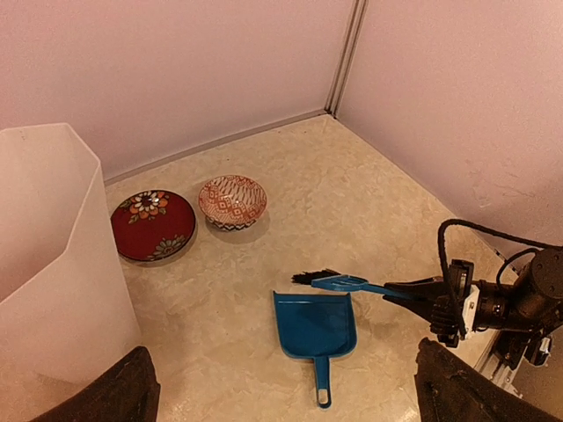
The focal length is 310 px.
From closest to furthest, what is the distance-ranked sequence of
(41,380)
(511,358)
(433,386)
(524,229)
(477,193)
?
(433,386) → (41,380) → (511,358) → (524,229) → (477,193)

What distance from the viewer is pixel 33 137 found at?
9.62 inches

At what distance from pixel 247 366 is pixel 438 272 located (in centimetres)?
40.1

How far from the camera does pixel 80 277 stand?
0.189 meters

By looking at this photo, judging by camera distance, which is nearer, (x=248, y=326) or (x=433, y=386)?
(x=433, y=386)

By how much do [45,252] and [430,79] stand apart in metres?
0.849

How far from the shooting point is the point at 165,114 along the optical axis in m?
0.599

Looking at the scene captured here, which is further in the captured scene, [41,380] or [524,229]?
[524,229]

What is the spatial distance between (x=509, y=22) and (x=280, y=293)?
70.6 centimetres

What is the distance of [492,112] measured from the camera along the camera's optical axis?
1.854 feet

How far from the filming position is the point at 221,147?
2.326ft

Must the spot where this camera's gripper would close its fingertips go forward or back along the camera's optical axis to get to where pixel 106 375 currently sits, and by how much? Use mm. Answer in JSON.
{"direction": "back", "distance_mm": 26}

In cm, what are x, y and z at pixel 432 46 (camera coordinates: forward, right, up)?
(61.3, 36.0, 39.6)

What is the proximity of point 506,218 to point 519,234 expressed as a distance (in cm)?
5.4

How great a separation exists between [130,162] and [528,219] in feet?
3.028

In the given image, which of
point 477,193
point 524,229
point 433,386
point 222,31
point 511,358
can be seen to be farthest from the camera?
point 477,193

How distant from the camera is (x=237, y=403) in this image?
35.6 centimetres

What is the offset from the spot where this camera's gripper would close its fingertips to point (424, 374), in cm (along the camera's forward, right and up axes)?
(0.0, 5.1, -0.9)

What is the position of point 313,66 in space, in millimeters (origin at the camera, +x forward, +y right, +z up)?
(778, 85, 393)

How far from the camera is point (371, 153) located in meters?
0.791

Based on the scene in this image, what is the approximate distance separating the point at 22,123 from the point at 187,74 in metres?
0.339

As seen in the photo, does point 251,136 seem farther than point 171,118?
Yes

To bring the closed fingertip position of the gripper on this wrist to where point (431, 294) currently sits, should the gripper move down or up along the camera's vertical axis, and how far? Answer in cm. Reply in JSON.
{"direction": "down", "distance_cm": 4.2}

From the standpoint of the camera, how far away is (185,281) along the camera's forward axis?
1.541 ft

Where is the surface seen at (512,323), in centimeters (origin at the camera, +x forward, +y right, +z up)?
(27.7, 26.9, -13.0)

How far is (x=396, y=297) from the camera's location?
348 millimetres

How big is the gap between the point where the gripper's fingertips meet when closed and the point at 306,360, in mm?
360
